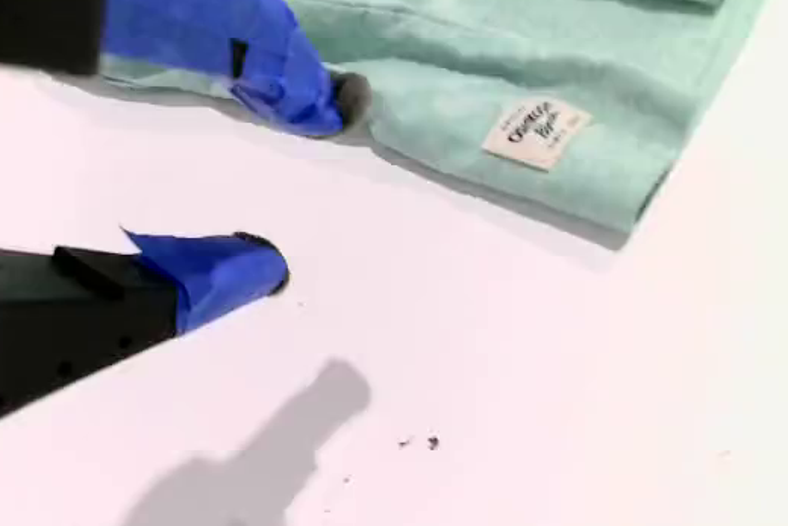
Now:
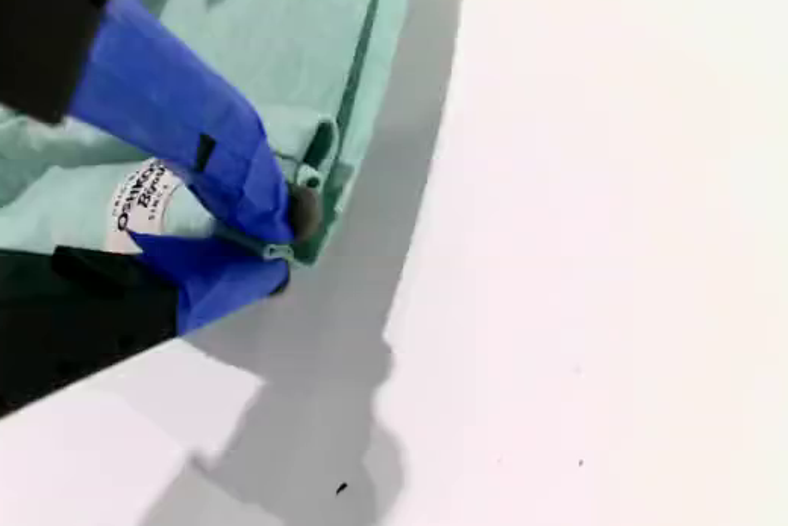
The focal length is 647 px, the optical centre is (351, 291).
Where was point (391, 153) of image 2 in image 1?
out of view
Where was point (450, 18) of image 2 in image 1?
out of view
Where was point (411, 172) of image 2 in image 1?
out of view
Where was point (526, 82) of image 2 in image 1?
out of view
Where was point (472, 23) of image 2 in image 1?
out of view
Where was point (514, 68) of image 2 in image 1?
out of view
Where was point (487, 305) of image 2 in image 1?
out of view
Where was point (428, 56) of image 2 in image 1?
out of view
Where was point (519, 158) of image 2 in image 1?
out of view
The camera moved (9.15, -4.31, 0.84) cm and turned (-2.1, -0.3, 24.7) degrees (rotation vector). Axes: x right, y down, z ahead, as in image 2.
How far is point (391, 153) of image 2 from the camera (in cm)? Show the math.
Same point in image 1: out of view, so can't triangulate
Estimated depth ≈ 15.5 cm
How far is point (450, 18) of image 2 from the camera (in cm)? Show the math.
Same point in image 1: out of view, so can't triangulate
Estimated depth ≈ 15.8 cm
